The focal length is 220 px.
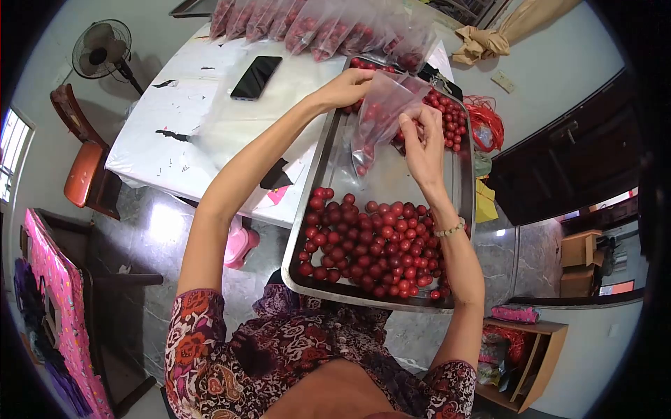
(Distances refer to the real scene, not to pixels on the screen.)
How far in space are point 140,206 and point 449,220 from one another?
65.05 inches

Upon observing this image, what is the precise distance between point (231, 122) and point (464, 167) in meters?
0.571

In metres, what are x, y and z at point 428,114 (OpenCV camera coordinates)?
(0.144, -0.132, 0.259)

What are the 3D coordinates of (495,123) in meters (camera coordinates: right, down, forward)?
(1.003, -0.500, 0.914)

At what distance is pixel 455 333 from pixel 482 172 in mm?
1103

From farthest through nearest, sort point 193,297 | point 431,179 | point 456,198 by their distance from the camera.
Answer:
point 456,198 > point 431,179 > point 193,297

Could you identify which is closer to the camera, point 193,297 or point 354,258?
point 193,297

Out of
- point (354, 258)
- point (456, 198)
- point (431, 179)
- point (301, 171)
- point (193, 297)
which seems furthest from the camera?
point (456, 198)

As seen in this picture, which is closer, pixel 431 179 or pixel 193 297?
pixel 193 297

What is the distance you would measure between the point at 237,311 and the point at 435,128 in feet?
4.115

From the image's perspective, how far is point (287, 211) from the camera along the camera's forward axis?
40.9 centimetres

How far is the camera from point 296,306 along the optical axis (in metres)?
0.482

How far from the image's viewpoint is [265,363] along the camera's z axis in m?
0.189

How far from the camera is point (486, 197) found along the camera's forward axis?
1169 mm

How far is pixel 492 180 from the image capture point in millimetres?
1504

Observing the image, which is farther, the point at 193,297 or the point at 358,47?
the point at 358,47

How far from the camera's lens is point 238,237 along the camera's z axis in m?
1.003

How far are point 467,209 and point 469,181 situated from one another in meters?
0.070

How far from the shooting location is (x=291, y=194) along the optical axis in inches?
16.31

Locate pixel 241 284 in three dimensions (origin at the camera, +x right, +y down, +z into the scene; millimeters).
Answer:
(-484, 440, 1115)

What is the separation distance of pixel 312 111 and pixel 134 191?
1.523 m

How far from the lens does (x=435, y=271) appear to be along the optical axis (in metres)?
0.403

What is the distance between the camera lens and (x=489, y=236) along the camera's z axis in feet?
4.857
